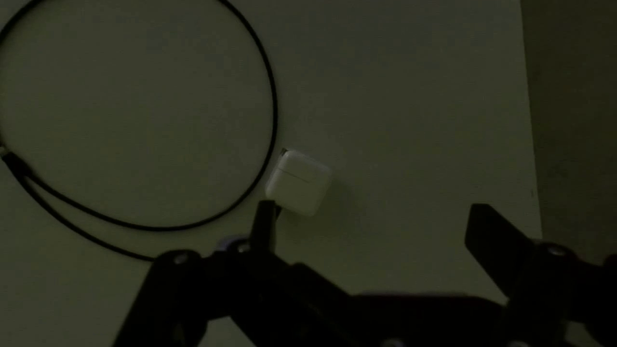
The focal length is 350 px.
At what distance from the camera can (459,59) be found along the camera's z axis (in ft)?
1.064

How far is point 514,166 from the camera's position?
349 mm

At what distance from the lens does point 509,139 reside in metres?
0.344

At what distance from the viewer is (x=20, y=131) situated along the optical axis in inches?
10.77

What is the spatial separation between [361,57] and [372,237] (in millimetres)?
166

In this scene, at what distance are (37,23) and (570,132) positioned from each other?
1.326m

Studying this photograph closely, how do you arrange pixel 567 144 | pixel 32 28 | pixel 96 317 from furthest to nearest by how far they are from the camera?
pixel 567 144, pixel 96 317, pixel 32 28

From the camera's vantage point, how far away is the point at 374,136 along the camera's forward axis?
0.323 meters

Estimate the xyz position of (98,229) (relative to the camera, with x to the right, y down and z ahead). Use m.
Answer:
(-0.177, 0.045, 0.295)

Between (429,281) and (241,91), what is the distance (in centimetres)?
25.8

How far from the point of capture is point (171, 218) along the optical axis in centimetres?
30.4

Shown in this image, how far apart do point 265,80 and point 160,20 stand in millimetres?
92

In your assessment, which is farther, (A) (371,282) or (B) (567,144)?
(B) (567,144)

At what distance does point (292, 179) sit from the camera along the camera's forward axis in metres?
0.282

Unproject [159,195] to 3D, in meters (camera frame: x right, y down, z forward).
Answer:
(-0.127, 0.017, 0.299)

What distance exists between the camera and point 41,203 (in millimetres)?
283

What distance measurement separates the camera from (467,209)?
0.349 metres

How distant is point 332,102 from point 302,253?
0.141 metres

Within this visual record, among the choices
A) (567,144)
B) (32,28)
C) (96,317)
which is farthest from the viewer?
(567,144)

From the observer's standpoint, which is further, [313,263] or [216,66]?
[313,263]

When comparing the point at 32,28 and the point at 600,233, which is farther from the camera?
the point at 600,233

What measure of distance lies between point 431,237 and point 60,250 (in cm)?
33.0

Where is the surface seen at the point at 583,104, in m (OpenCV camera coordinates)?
(0.851, -0.220, 1.104)
